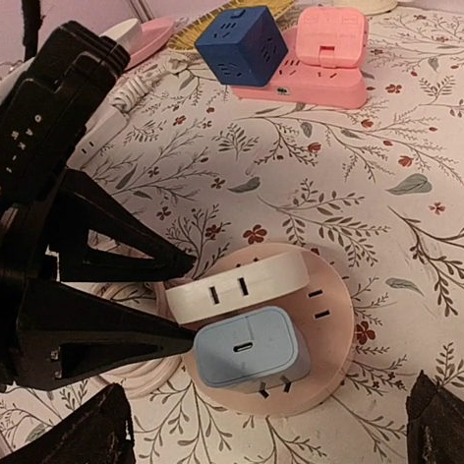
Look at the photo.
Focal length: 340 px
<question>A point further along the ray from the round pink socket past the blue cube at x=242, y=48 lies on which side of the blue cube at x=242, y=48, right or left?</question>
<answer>Left.</answer>
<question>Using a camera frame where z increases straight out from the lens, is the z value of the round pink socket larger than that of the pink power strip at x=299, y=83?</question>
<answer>No.</answer>
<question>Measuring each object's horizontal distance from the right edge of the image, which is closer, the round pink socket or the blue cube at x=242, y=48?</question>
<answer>The round pink socket.</answer>
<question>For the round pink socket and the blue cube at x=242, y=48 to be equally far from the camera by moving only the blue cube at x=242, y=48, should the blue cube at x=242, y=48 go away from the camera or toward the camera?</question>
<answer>Toward the camera.</answer>
